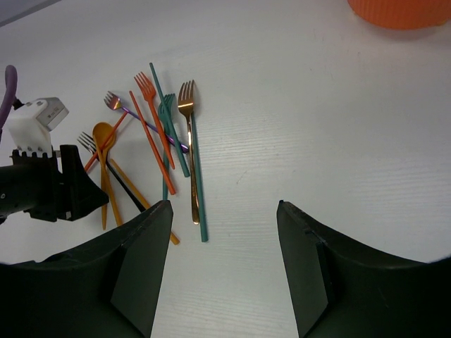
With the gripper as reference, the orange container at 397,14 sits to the right.
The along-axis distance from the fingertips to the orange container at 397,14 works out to 0.21 m.
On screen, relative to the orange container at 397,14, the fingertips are lower.
